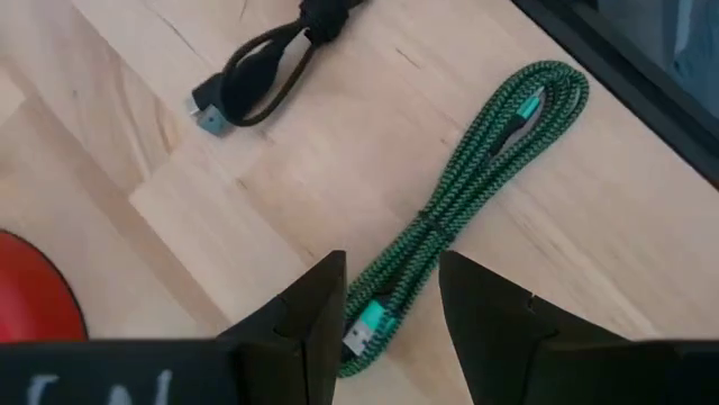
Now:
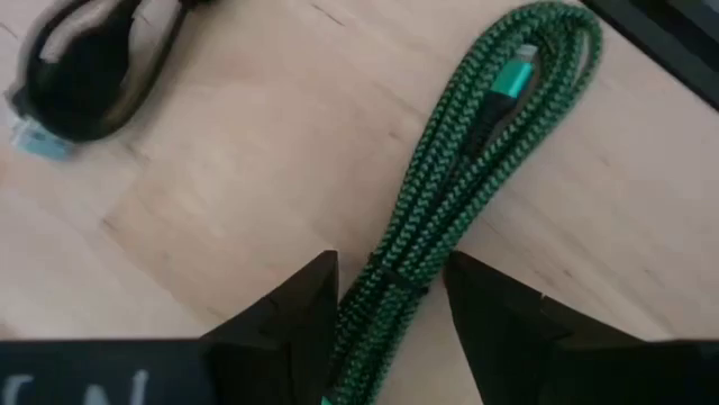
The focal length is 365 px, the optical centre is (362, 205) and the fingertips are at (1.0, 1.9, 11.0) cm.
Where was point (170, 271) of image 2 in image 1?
[281, 219]
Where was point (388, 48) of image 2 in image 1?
[445, 84]
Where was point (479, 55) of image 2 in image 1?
[505, 94]
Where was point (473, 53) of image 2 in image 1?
[501, 92]
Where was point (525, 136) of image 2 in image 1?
[532, 147]
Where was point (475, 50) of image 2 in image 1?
[503, 90]
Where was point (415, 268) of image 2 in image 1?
[450, 223]
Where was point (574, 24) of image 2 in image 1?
[572, 80]
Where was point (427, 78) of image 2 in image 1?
[468, 105]
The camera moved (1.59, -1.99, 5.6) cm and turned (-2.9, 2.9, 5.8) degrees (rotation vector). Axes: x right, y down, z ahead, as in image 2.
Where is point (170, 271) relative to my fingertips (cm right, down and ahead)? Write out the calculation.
Match in image 1: (281, 219)
Lens distortion: small
With the camera's turn undone = (281, 219) rotated by (2.9, -2.9, -5.8) degrees = (262, 210)
Parallax in x = 262 − 170 = 92 px
Pixels from centre = 262 − 362 = -100 px
Depth = (focal length × move right − pixels from centre × move ahead) ÷ parallax = (365 × 1.59 − (-100) × 5.6) ÷ 92 = (580.35 − (-560)) ÷ 92 = 1140.35 ÷ 92 = 12.4 cm
Right of the camera = (x − centre x) × depth ÷ focal length = (170 − 362) × 12.4 ÷ 365 = -6.5 cm
Down from the camera = (y − centre y) × depth ÷ focal length = (271 − 205) × 12.4 ÷ 365 = 2.2 cm
Offset = (right, down, depth) − fingertips = (-6.5, 2.2, 12.4) − (1.0, 1.9, 11.0) = (-7.5, 0.3, 1.4) cm
Would closing now pinch that exact spot? no
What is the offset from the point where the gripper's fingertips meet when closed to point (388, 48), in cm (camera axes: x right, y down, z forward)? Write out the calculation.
Match in image 1: (445, 84)
Lens distortion: small
With the camera's turn undone = (445, 84) rotated by (2.9, -2.9, -5.8) degrees = (414, 57)
Parallax in x = 414 − 388 = 26 px
Pixels from centre = 414 − 362 = 52 px
Depth = (focal length × move right − pixels from centre × move ahead) ÷ parallax = (365 × 1.59 − 52 × 5.6) ÷ 26 = (580.35 − 291.2) ÷ 26 = 289.15 ÷ 26 = 11.1 cm
Right of the camera = (x − centre x) × depth ÷ focal length = (388 − 362) × 11.1 ÷ 365 = 0.8 cm
Down from the camera = (y − centre y) × depth ÷ focal length = (48 − 205) × 11.1 ÷ 365 = -4.8 cm
Offset = (right, down, depth) − fingertips = (0.8, -4.8, 11.1) − (1.0, 1.9, 11.0) = (-0.2, -6.7, 0.1) cm
Would closing now pinch that exact spot? no
